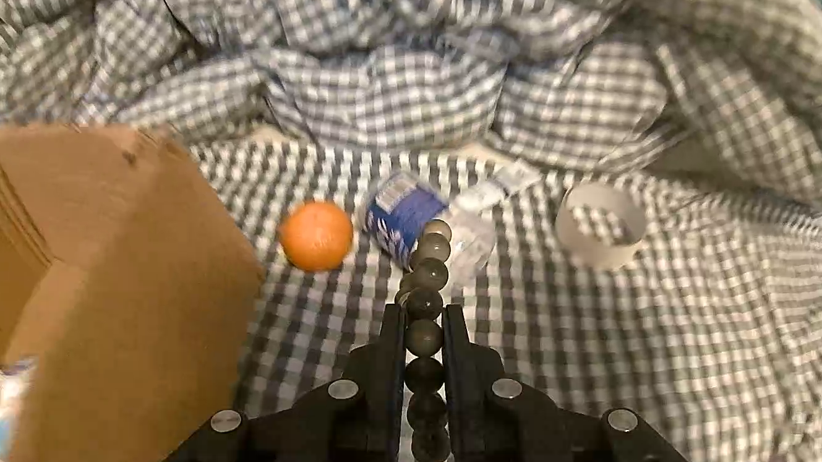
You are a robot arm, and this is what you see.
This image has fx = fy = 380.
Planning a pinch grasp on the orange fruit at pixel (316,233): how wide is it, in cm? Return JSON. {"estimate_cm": 5.5}
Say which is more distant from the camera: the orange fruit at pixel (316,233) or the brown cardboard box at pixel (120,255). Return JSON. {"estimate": "orange fruit"}
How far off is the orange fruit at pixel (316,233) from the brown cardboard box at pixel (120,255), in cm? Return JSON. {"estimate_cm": 16.1}
